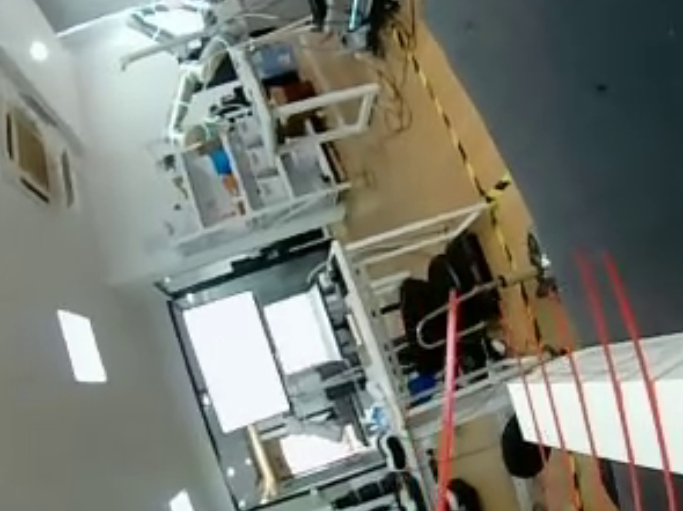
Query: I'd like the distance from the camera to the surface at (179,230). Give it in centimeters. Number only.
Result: 459.5
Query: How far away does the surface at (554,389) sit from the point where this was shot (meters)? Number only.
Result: 0.367
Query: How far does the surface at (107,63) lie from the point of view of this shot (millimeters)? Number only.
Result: 5316
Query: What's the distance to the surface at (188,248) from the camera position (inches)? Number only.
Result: 191.8
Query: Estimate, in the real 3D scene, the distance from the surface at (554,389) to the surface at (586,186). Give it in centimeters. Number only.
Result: 19.0
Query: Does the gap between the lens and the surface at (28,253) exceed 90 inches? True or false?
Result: True.
